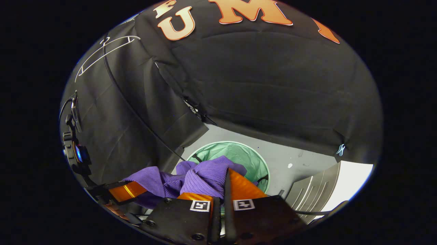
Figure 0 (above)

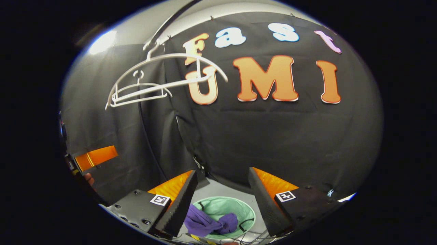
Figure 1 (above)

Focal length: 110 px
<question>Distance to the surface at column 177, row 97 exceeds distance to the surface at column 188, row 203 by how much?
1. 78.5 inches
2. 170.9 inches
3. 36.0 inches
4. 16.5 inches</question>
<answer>3.</answer>
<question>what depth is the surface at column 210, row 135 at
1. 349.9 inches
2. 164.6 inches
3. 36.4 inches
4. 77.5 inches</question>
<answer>3.</answer>
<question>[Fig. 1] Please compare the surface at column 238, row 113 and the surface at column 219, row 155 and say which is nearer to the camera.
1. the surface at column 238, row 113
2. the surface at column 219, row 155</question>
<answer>1.</answer>
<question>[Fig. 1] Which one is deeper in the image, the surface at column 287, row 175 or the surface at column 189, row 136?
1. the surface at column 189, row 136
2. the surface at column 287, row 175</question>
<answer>1.</answer>
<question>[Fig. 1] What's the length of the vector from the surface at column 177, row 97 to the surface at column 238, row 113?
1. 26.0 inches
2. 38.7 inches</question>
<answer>1.</answer>
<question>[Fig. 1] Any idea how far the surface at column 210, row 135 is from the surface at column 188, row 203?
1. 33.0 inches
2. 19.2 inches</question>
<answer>1.</answer>
